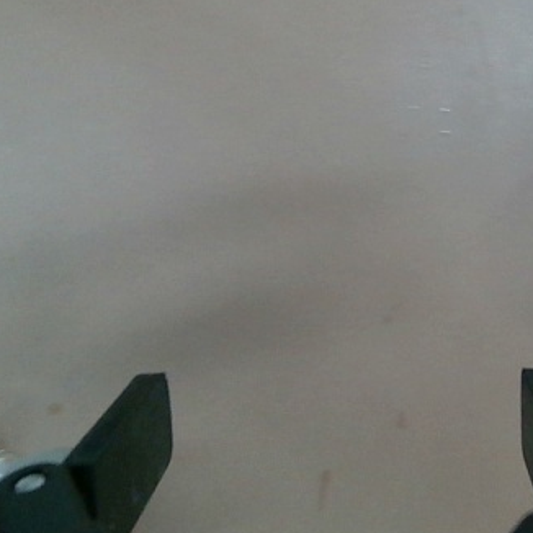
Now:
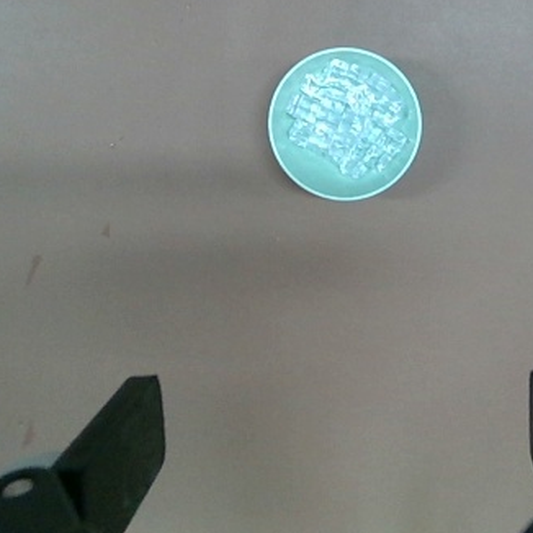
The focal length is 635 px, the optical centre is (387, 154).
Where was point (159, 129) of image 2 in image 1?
[439, 286]
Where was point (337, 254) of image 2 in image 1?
out of view
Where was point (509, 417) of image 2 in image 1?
out of view
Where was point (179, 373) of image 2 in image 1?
out of view
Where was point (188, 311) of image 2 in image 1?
[518, 491]
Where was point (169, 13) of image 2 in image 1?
[422, 148]
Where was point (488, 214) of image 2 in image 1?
out of view
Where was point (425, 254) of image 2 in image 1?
out of view
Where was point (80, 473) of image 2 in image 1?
on the gripper
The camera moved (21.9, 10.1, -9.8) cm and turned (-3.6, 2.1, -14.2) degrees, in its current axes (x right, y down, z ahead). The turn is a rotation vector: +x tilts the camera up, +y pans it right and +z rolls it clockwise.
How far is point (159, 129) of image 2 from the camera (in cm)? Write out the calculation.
In image 1: (439, 286)
Lens distortion: small
Corrected for the turn = (439, 286) rotated by (3.6, -2.1, 14.2) degrees = (387, 251)
Parallax in x = 387 - 159 = 228 px
Pixels from centre = 387 - 387 = 0 px
Depth = (focal length * move right - pixels from centre * move ahead) / parallax = (635 * 21.9 - 0 * (-9.8)) / 228 = (13906.5 - 0) / 228 = 13906.5 / 228 = 61.0 cm
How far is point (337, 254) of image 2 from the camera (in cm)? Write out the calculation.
In image 1: out of view, so can't triangulate
Depth by eye: about 62.4 cm
